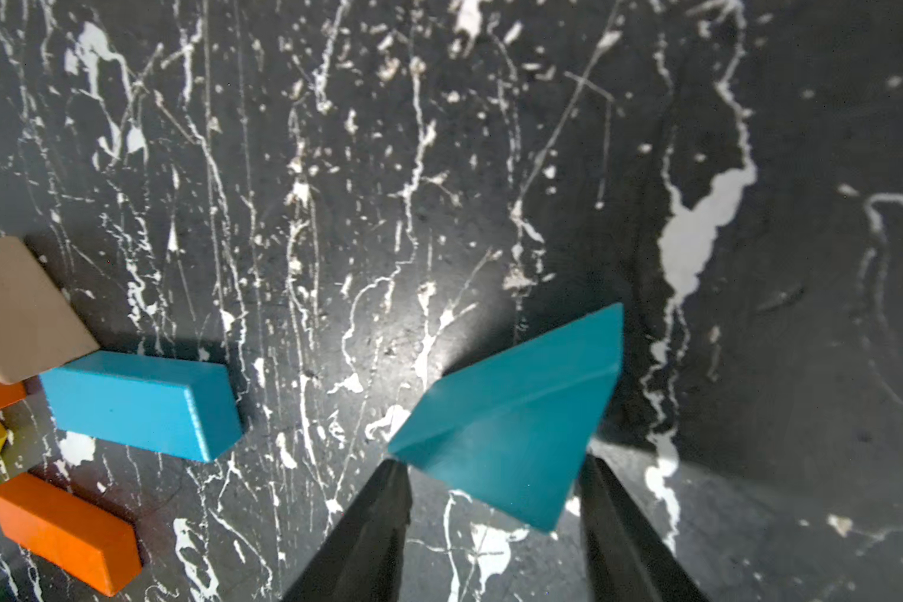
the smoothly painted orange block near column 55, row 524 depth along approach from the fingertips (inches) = 2.1
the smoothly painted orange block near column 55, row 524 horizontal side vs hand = left
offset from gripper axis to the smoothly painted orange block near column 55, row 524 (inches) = left 8.6, down 4.4
